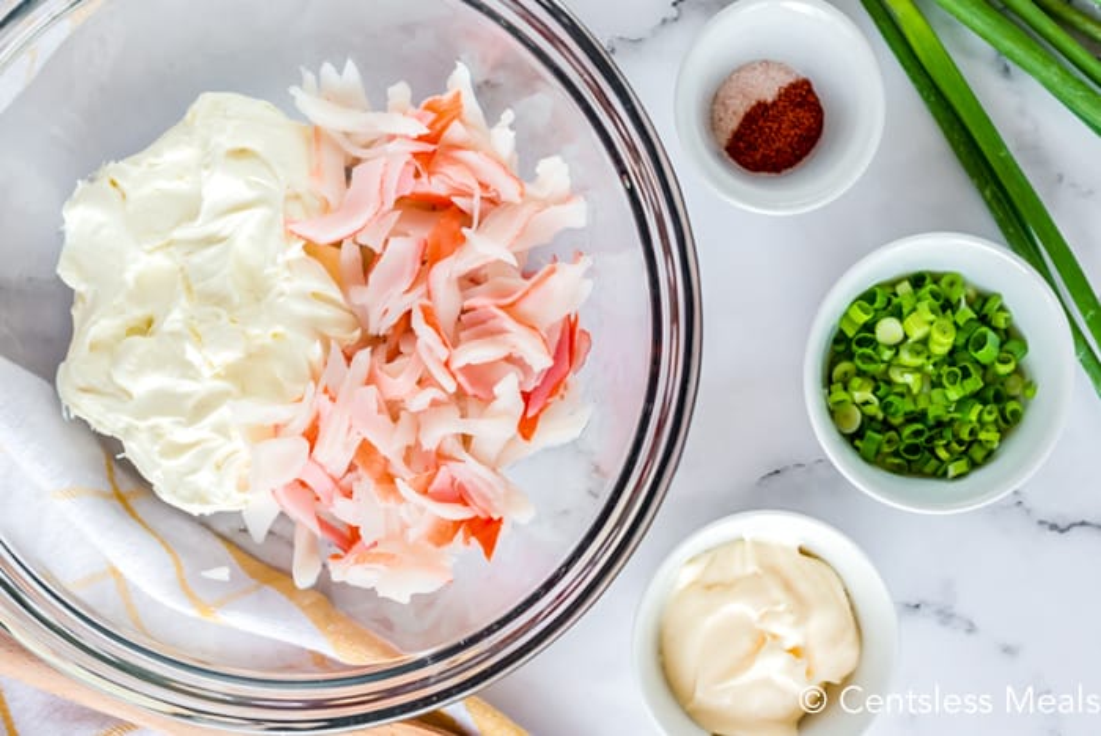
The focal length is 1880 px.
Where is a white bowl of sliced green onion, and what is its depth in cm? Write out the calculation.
Pixel: (939, 371)
Edge pixels: (902, 507), (977, 239)
Size in the image = √((977 − 902)² + (507 − 239)²) = 278 px
True size ≈ 9.1 cm
Depth = focal length × true size ÷ size in the image = 1880 × 9.1 ÷ 278 = 61.5 cm
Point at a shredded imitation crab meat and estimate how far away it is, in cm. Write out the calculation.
Pixel: (425, 337)
Edge pixels: (397, 596), (458, 68)
Size in the image = √((458 − 397)² + (596 − 68)²) = 532 px
True size ≈ 15.9 cm
Depth = focal length × true size ÷ size in the image = 1880 × 15.9 ÷ 532 = 56.2 cm
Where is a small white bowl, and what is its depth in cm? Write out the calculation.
Pixel: (1035, 365)
Edge pixels: (941, 513), (969, 236)
Size in the image = √((969 − 941)² + (513 − 236)²) = 278 px
True size ≈ 9.0 cm
Depth = focal length × true size ÷ size in the image = 1880 × 9.0 ÷ 278 = 60.9 cm
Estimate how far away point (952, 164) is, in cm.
63.5
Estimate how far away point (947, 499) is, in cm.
60.8
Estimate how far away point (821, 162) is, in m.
0.620
